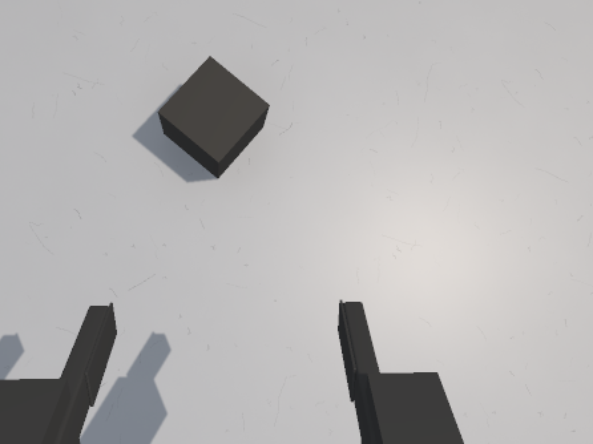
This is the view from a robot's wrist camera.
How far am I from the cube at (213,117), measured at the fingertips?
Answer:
About 5.4 in.
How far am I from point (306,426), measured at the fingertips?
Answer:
About 6.2 in.
